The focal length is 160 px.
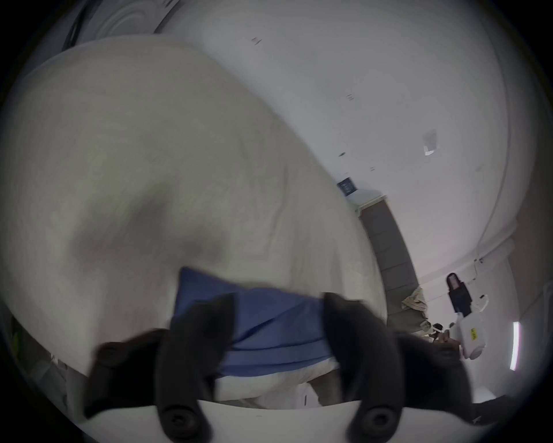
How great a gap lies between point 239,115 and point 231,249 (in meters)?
0.46

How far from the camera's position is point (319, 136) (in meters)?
1.04

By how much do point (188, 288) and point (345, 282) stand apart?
1.930ft

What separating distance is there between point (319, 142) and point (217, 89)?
0.83 m

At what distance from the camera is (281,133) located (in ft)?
2.40

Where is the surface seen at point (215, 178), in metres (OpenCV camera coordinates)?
(-0.118, -0.084, 0.294)

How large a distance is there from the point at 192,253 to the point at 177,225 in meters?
0.04

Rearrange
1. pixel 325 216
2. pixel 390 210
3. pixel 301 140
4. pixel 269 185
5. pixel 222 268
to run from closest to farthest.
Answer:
pixel 222 268 < pixel 269 185 < pixel 325 216 < pixel 301 140 < pixel 390 210

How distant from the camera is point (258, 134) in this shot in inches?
20.16

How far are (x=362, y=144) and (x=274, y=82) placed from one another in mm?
769

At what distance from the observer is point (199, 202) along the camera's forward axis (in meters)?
0.25

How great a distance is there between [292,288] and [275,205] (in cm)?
20.6

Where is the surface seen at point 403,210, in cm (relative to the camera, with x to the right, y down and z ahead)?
(151.5, -13.7, 158.5)

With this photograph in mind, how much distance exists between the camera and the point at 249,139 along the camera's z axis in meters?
0.45

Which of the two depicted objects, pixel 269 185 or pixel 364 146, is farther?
pixel 364 146

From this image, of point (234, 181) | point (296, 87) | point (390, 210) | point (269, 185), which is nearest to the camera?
point (234, 181)

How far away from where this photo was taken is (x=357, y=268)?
0.76 m

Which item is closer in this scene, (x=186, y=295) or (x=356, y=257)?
(x=186, y=295)

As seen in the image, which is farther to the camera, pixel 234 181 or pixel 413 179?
pixel 413 179

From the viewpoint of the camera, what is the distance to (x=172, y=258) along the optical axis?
7.27 inches

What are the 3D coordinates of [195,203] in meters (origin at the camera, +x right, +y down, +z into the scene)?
(-0.131, -0.030, 0.244)

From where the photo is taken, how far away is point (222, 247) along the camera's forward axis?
25.3 cm

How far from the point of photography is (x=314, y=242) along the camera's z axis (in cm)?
50.9
